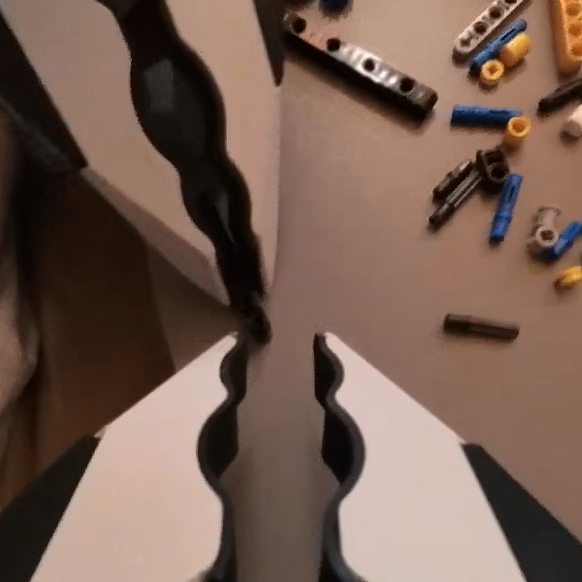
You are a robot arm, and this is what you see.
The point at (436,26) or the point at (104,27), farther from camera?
point at (436,26)

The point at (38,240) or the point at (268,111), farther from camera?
point at (38,240)

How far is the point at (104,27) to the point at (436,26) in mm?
131

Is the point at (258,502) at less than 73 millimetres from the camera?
no

